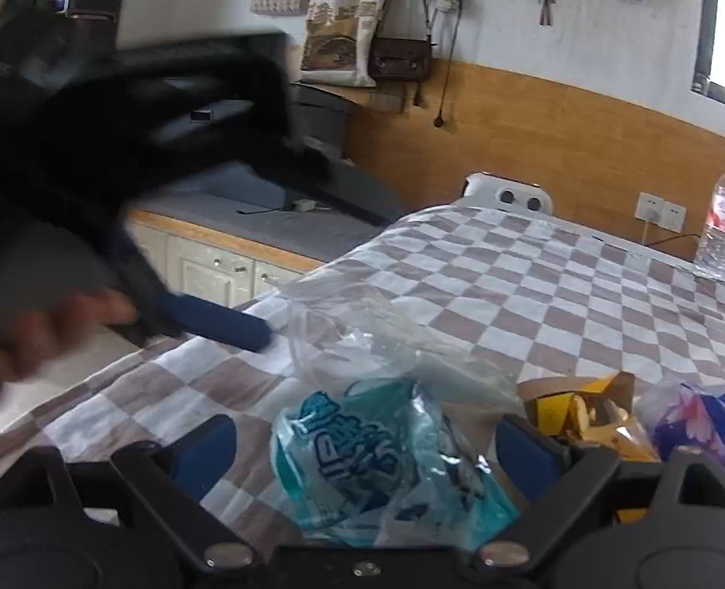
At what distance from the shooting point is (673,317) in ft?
1.448

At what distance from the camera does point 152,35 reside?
1730 millimetres

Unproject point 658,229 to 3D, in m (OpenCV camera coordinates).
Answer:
(0.931, -0.209, 1.260)

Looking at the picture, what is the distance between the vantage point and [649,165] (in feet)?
4.012

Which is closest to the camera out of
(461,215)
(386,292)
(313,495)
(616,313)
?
(313,495)

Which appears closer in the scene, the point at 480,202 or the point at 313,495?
the point at 313,495

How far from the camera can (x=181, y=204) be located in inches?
53.60

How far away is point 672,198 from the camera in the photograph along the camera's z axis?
1.214 meters

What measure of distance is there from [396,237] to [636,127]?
3.745 ft

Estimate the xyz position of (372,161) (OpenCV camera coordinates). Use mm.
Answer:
(33, -461, 1589)

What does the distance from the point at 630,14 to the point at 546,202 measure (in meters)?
0.754

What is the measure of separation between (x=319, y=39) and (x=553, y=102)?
79.4 cm

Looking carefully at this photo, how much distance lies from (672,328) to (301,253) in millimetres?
862

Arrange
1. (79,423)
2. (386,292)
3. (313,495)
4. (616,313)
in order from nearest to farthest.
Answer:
(313,495) → (79,423) → (386,292) → (616,313)

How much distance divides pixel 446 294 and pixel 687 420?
246mm

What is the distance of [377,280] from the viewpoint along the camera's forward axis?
0.407 metres

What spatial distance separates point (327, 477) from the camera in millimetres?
148

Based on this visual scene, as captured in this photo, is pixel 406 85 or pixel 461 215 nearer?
pixel 461 215

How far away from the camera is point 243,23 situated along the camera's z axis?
5.355ft

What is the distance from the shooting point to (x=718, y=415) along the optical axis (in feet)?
0.547

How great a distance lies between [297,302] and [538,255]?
346mm

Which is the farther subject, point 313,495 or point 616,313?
point 616,313

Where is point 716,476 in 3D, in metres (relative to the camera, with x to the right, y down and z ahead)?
(0.068, 0.035, 0.067)
